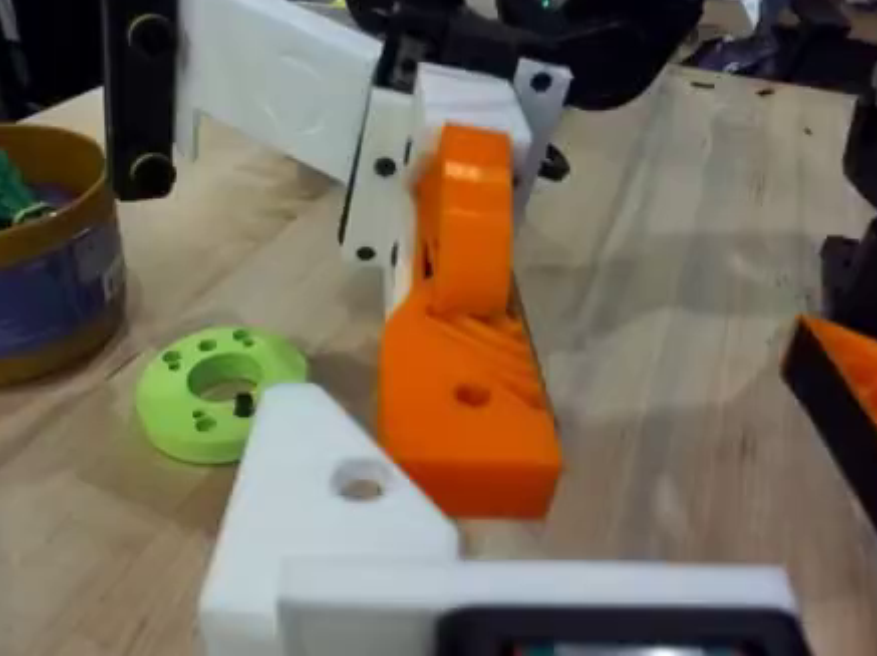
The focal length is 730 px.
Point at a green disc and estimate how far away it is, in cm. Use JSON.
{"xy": [209, 374], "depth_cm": 39.7}
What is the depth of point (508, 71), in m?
0.254
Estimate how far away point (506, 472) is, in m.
0.153
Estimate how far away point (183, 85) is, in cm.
31.3
